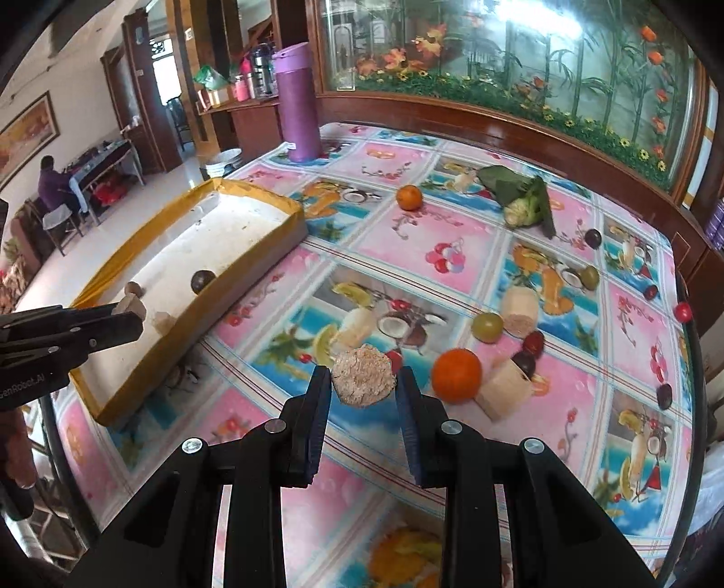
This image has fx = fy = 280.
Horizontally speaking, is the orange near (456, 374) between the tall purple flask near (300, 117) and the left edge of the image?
no
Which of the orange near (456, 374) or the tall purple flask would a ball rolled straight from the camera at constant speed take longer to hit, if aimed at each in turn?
the tall purple flask
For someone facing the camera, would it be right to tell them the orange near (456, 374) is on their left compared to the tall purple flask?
yes
